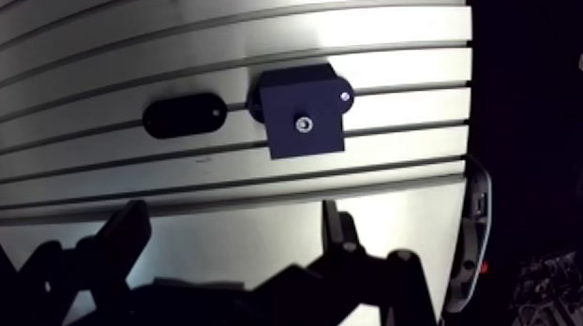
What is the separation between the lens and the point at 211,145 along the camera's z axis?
0.43 metres

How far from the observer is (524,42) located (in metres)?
1.24

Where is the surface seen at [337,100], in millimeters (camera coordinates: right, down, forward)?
(43, -58, 330)

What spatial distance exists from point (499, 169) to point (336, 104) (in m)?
1.51

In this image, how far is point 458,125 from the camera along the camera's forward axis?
16.42 inches

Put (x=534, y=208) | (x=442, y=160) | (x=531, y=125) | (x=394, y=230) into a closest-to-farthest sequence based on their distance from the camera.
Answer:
(x=442, y=160) → (x=394, y=230) → (x=531, y=125) → (x=534, y=208)

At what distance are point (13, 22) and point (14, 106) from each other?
0.12m

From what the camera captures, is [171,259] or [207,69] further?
[171,259]

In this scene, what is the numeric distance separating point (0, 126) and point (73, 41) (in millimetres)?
202

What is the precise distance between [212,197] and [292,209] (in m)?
0.11

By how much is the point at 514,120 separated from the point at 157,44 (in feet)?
5.10

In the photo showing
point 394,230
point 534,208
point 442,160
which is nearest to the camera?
point 442,160

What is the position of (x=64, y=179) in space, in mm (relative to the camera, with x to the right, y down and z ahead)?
(-334, 23, 450)

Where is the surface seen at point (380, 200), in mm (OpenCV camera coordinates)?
(114, 49, 453)

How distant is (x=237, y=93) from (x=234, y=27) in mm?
75

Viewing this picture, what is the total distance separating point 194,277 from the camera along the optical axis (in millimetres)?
518

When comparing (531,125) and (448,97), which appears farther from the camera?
(531,125)

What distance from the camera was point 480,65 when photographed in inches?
50.32

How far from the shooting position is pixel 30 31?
354 mm

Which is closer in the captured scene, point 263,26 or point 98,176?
point 263,26

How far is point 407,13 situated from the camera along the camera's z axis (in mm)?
354

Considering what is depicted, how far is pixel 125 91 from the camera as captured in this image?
395 millimetres

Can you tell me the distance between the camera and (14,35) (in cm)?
35.0
